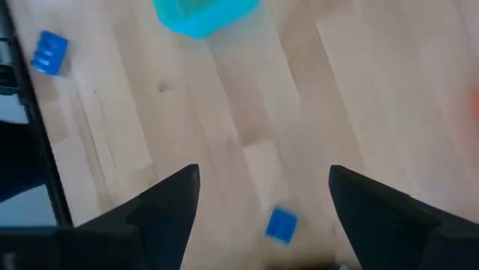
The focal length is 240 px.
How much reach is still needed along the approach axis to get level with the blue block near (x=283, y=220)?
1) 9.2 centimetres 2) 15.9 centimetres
2
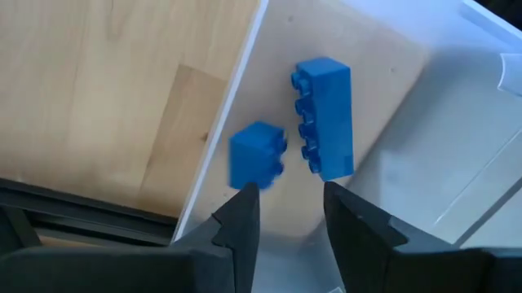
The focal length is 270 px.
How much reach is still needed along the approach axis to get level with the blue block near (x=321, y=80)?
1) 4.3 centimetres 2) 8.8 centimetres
1
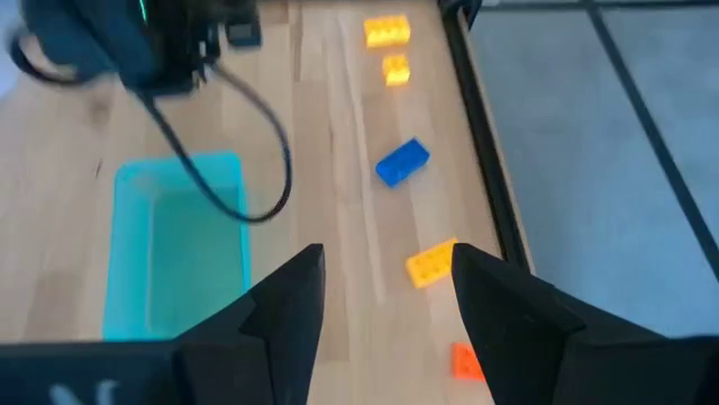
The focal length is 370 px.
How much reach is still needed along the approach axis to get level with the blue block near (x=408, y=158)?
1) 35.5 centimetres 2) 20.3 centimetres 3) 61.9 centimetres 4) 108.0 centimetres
1
